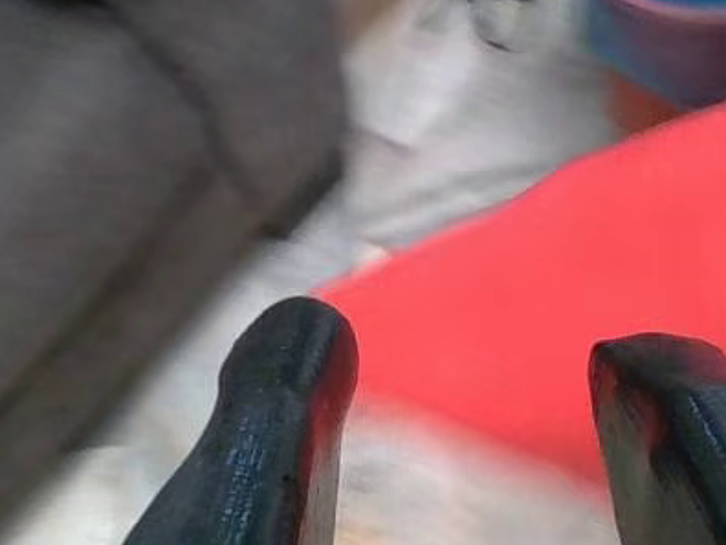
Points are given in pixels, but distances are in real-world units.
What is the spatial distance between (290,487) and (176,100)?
0.620 meters

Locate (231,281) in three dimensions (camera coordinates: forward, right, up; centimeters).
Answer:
(89.9, -15.5, -1.2)

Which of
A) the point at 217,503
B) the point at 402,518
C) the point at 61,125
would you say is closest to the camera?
the point at 217,503

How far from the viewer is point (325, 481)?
0.264ft

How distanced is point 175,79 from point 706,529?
63.4cm

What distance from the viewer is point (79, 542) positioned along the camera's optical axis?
2.647 ft

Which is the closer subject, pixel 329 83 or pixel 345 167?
pixel 329 83

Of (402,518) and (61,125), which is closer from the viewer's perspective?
(61,125)

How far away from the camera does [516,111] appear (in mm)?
897

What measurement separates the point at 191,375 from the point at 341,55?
1.277ft

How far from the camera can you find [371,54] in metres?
1.013

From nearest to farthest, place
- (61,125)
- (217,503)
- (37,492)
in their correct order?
1. (217,503)
2. (61,125)
3. (37,492)

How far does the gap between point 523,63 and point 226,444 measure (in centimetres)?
92.9

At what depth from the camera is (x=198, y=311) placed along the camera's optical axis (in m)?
0.894

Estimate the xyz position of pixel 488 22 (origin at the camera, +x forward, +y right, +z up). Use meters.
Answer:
(0.973, 0.164, 0.323)

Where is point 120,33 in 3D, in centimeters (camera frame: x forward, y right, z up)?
(58.8, -18.4, 18.1)

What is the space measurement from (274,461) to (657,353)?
0.048 m

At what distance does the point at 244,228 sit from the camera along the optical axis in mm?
802

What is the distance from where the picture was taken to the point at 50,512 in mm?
833

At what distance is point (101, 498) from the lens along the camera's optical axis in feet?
2.698

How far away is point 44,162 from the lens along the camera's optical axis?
22.37 inches

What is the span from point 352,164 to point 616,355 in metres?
0.854

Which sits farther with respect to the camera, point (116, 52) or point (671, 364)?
point (116, 52)
